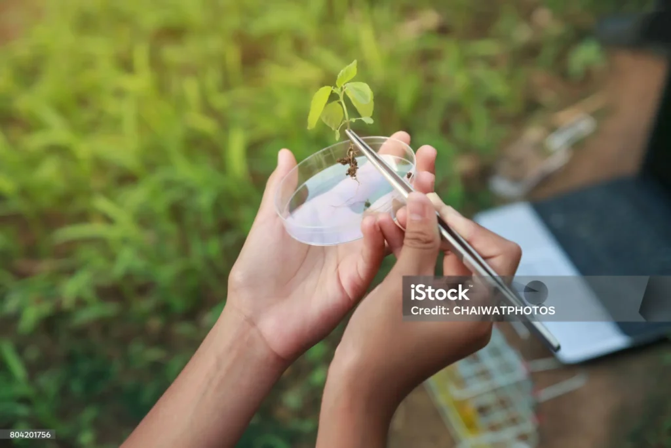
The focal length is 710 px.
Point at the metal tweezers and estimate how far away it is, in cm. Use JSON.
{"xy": [459, 246], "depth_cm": 38.3}
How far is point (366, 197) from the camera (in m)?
0.481
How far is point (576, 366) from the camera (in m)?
0.665
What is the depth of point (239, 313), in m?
0.484
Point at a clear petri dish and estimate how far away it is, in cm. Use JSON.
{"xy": [341, 193], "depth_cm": 49.5}
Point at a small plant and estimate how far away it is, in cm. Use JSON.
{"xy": [339, 109], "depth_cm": 44.3}
